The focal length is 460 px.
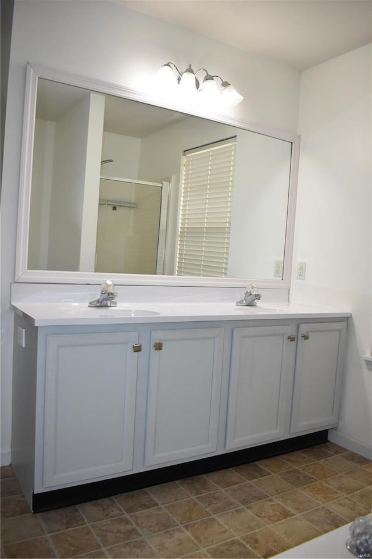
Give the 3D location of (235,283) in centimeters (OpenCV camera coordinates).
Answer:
(31, 3, 284)

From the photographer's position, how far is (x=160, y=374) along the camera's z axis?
6.69ft

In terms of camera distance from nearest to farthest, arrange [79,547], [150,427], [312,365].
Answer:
[79,547] < [150,427] < [312,365]

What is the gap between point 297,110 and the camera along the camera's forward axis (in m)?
3.04

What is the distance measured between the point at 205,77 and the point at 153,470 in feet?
6.81

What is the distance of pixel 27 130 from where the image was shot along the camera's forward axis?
2109mm

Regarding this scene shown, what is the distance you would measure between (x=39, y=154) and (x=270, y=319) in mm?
1400

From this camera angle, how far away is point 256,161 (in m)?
2.89

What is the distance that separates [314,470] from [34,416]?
58.6 inches

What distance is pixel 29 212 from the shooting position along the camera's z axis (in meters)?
2.14

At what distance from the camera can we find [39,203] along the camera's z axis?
2.16 metres

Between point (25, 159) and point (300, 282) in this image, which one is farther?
point (300, 282)

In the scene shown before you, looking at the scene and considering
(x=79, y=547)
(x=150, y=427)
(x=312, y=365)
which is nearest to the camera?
(x=79, y=547)

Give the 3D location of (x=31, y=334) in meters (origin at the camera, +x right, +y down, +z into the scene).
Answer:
(-0.62, 0.22, 1.84)

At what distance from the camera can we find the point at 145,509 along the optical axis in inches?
75.0

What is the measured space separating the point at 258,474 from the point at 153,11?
2.44 metres

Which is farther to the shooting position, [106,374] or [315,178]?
[315,178]

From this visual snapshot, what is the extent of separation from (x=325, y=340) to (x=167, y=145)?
143 centimetres

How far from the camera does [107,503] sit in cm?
193

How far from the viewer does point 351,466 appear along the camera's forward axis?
247 cm

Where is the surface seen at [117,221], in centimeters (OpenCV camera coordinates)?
(-36, -31, 239)

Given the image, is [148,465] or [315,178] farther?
[315,178]

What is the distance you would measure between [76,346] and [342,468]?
1600 mm
